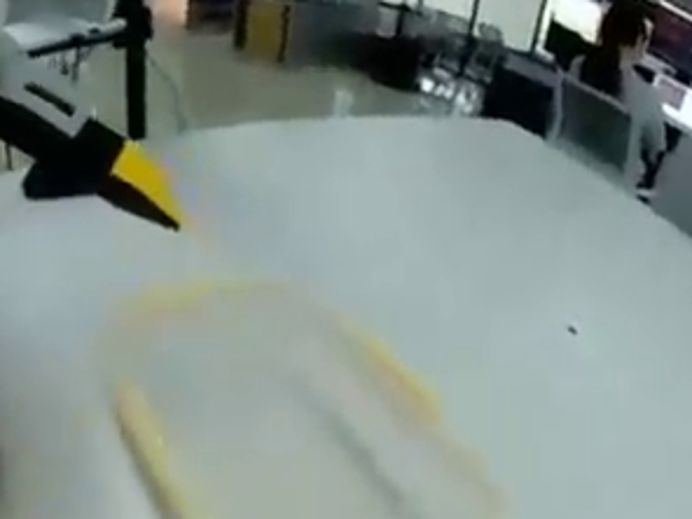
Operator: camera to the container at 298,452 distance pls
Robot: Approximately 24.8 cm.
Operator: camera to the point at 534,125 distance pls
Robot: Approximately 409.8 cm.
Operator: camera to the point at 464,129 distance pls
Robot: Approximately 89.9 cm.
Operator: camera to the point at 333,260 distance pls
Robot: Approximately 41.3 cm.
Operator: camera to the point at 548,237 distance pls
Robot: Approximately 56.1 cm.
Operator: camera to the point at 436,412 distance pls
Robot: Approximately 29.2 cm.
